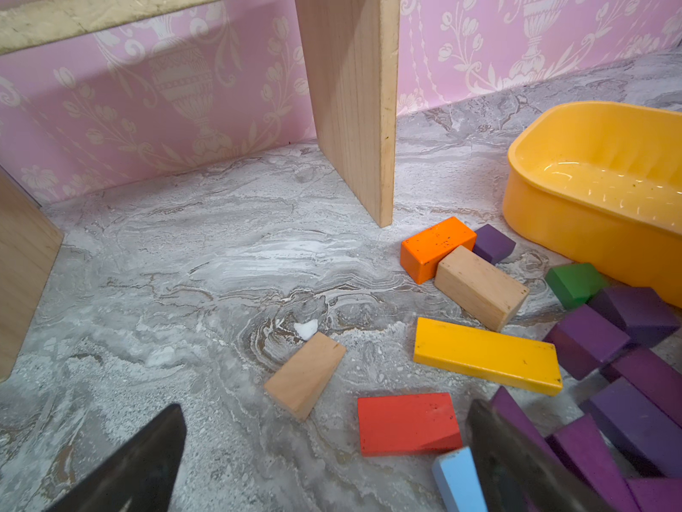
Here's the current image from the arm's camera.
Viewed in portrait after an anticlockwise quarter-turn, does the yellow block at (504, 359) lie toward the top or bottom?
top
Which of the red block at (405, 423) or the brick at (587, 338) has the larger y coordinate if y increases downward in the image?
the red block
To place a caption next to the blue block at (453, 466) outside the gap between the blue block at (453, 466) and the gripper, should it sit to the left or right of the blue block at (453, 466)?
right
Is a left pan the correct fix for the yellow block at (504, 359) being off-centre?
no
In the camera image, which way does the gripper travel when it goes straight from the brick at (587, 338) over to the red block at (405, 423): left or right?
left
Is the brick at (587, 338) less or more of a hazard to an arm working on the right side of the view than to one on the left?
more
